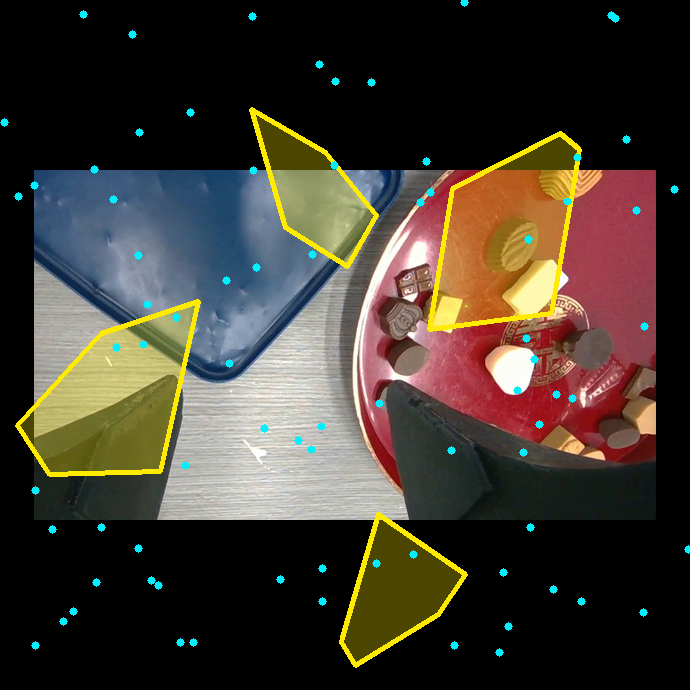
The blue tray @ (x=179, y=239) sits 13.2 cm from the gripper's fingertips.
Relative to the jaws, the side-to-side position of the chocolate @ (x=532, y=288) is 16.2 cm to the right.
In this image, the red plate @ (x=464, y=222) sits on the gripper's right.
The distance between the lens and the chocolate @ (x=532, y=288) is 25.0 cm.
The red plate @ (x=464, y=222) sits 24.9 cm from the camera.
